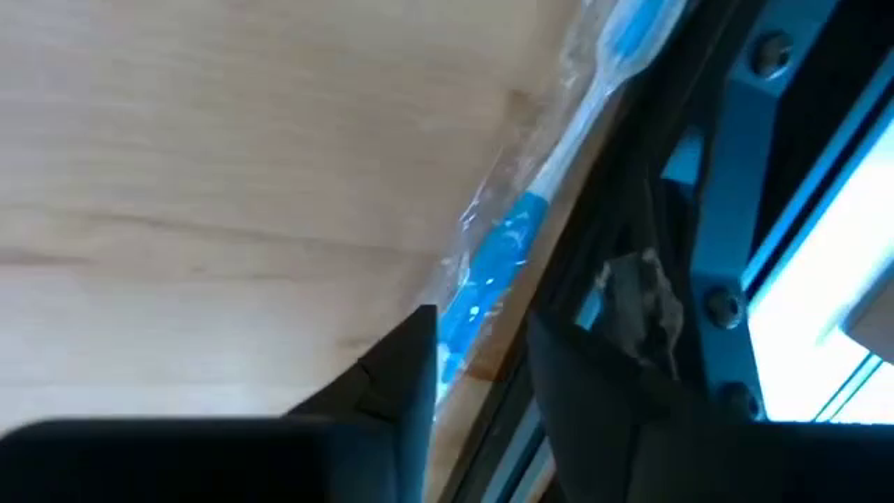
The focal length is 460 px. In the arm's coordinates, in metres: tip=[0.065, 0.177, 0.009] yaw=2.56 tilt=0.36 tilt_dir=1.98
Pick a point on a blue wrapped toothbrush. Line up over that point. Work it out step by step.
Blue wrapped toothbrush: at (488, 266)
Where the gripper would land: (456, 273)
Gap right in the image ≈ 0.008 m
Gap up in the image ≈ 0.002 m
Image right, in the arm's axes = (cos(yaw), sin(yaw)) = (cos(2.56), sin(2.56)) = (-0.836, 0.549)
Image up, in the arm's axes = (-sin(yaw), cos(yaw)) = (-0.549, -0.836)
Move = gap right × image right + gap up × image up = 0.008 × (-0.836, 0.549) + 0.002 × (-0.549, -0.836) = (-0.008, 0.003) m
New position = tip + move = (0.065, 0.177) + (-0.008, 0.003) = (0.057, 0.180) m
Distance to move = √((-0.008)² + 0.003²) = 0.009 m
Lined up already (within 0.02 m)? 0.009 < 0.02, so yes
